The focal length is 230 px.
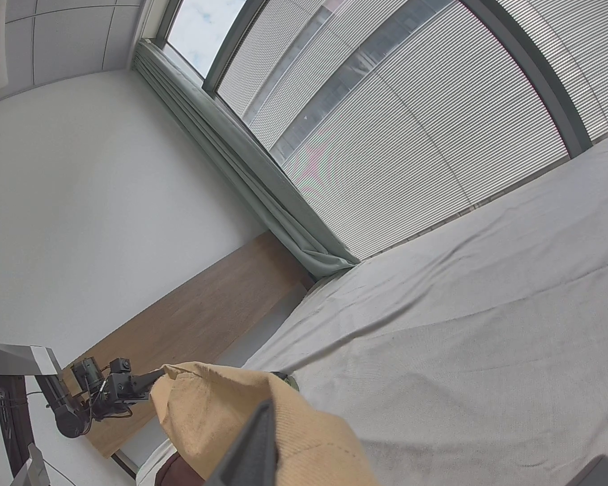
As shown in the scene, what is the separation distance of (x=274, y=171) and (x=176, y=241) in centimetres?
67.7

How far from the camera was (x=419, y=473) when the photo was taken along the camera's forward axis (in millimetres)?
188

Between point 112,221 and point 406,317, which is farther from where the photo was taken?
point 112,221

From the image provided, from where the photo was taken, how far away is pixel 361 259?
4.469 ft

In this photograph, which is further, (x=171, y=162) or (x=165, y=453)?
(x=171, y=162)

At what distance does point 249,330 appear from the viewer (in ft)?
3.729

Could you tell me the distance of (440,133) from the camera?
3.078 ft

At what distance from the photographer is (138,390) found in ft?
0.996

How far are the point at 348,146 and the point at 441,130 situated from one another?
460 millimetres

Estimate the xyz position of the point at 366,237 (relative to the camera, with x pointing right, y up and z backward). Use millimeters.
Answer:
(353, 37, -1304)

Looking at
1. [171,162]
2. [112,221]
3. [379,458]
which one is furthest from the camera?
[171,162]

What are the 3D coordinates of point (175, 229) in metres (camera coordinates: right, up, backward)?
(-0.712, 0.091, -1.179)

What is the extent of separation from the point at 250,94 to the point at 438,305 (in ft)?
5.010

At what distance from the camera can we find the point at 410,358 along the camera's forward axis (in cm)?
40.8

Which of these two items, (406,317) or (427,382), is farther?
(406,317)

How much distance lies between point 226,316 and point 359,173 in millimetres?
1003

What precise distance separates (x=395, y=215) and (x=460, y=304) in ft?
2.573

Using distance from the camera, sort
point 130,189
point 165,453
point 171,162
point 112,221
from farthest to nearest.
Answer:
point 171,162
point 130,189
point 112,221
point 165,453

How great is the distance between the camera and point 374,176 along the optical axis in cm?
116.8

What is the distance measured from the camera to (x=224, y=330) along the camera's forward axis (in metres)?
1.036

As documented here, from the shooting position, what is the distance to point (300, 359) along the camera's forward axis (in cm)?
66.1

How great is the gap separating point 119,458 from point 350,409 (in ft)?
3.112

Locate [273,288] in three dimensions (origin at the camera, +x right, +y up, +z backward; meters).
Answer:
(-0.178, -0.266, -1.335)
